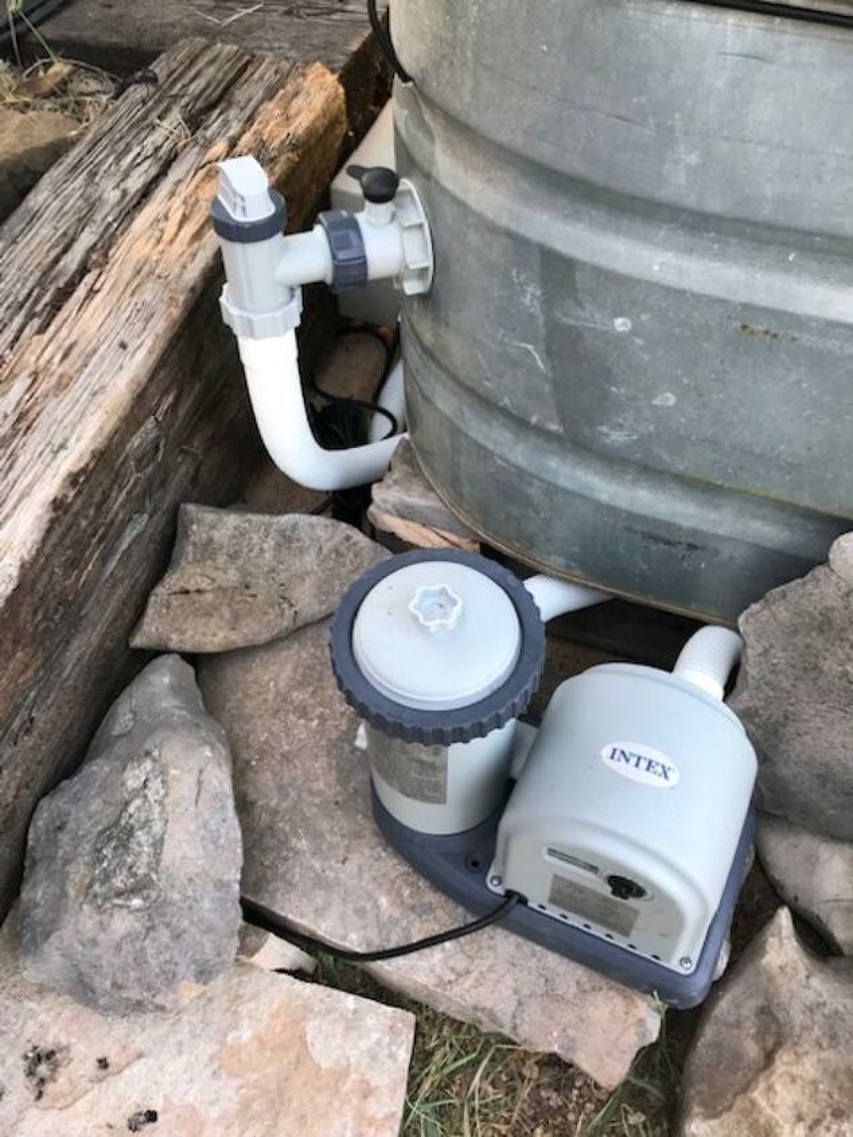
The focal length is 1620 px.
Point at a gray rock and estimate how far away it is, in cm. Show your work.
Pixel: (373, 882)
Endpoints: (199, 668), (603, 1083)
Span in pixels = sqrt((603 - 199)^2 + (1083 - 668)^2) = 579 px
Actual span ≈ 51.3 cm
Depth = focal length * actual span / span in pixels = 1620 * 51.3 / 579 = 143.5 cm
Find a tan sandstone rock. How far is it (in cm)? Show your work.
Pixel: (249, 577)
Endpoints: (144, 612), (378, 545)
Span in pixels = sqrt((378 - 144)^2 + (612 - 545)^2) = 243 px
Actual span ≈ 23.3 cm
Depth = focal length * actual span / span in pixels = 1620 * 23.3 / 243 = 155.3 cm
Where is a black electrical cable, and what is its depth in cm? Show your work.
Pixel: (366, 957)
Endpoints: (248, 922), (520, 900)
Span in pixels = sqrt((520 - 248)^2 + (922 - 900)^2) = 273 px
Actual span ≈ 24.1 cm
Depth = focal length * actual span / span in pixels = 1620 * 24.1 / 273 = 143.0 cm
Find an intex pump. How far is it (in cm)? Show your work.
Pixel: (557, 789)
Endpoints: (351, 591), (727, 930)
Span in pixels = sqrt((727 - 351)^2 + (930 - 591)^2) = 506 px
Actual span ≈ 39.9 cm
Depth = focal length * actual span / span in pixels = 1620 * 39.9 / 506 = 127.7 cm
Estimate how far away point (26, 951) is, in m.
1.36
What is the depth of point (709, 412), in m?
1.31
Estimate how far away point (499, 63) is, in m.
1.21
